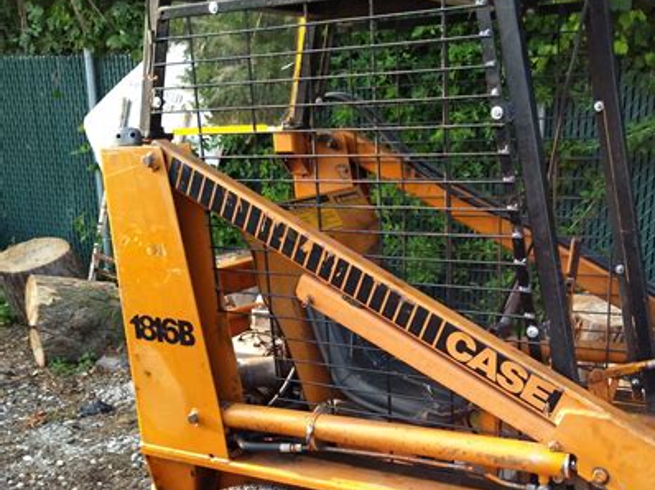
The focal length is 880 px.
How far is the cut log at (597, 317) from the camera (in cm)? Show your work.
Endpoints: (598, 296), (598, 347)
Actual size ≈ 20.9 cm
Size in pixels = 347 − 296 = 51 px
Depth = focal length × actual size / size in pixels = 880 × 20.9 / 51 = 360.6 cm
